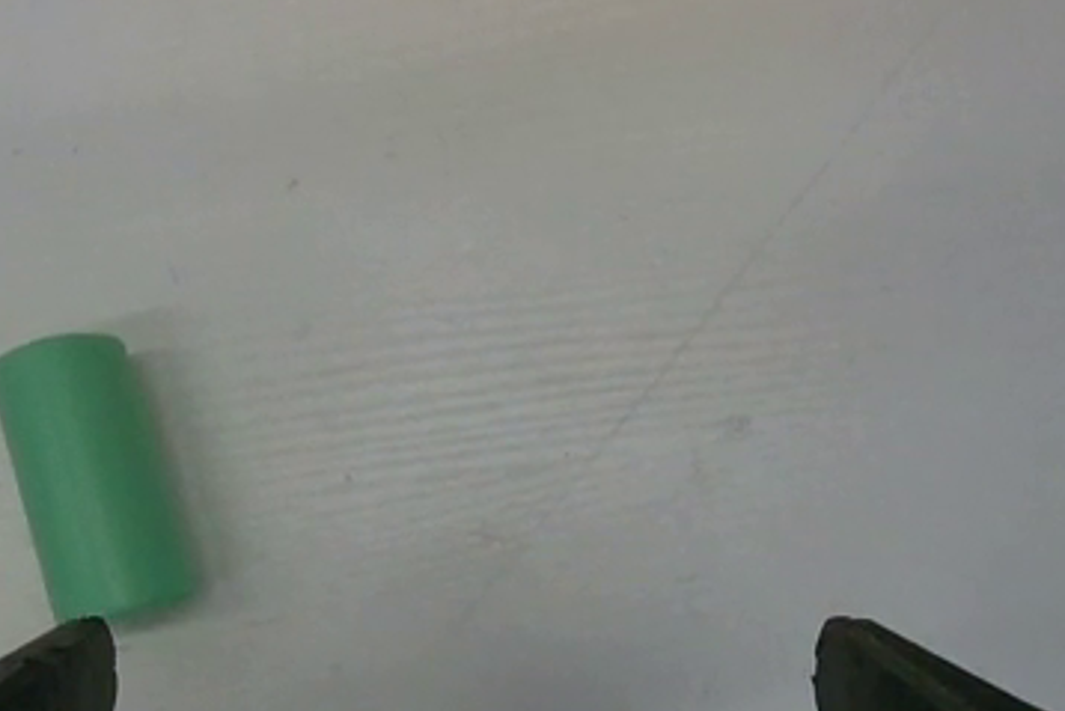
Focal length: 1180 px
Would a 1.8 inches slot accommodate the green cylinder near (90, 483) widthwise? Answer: Yes.
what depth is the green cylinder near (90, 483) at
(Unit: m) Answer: 0.236
